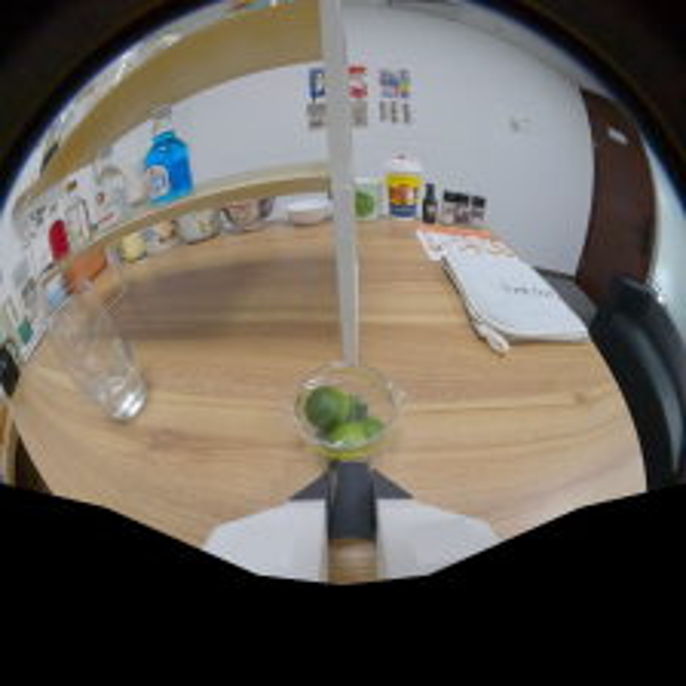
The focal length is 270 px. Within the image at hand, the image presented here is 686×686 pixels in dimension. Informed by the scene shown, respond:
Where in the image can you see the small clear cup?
(350, 411)

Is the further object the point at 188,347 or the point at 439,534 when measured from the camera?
the point at 188,347

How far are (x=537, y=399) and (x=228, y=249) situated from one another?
0.563 m

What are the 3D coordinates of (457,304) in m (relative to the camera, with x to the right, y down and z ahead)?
(0.140, -0.049, 0.304)

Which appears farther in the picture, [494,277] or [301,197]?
[301,197]

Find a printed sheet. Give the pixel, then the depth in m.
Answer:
[460, 243], 0.461 m

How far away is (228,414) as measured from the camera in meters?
0.202

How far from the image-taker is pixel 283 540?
6.5 centimetres

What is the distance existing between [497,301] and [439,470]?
0.688 feet

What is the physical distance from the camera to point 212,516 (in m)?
0.138

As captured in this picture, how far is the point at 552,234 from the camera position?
66.12 inches

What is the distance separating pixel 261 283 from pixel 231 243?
0.238m

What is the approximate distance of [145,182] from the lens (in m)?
0.135

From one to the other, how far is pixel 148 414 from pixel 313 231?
0.459 m

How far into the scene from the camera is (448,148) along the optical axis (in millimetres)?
1396

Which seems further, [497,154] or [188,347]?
[497,154]

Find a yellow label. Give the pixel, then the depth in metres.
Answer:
(402, 191), 0.499 metres

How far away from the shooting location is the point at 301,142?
56.97 inches

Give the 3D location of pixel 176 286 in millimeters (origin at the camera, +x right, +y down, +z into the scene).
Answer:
(-287, -101, 388)

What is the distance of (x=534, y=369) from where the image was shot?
221 mm
